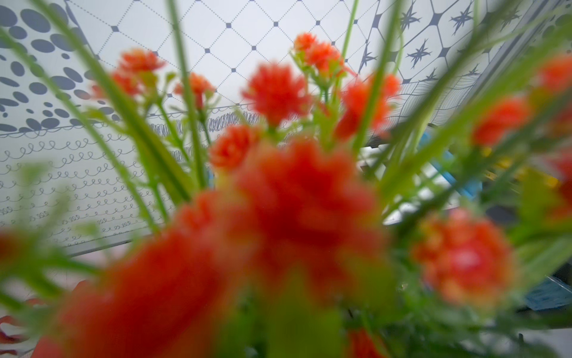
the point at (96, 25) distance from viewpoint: 239 millimetres
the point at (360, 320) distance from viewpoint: 82 millimetres
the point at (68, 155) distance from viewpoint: 326 millimetres
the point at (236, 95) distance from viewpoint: 349 millimetres
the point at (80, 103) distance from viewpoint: 285 millimetres
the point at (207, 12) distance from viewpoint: 264 millimetres
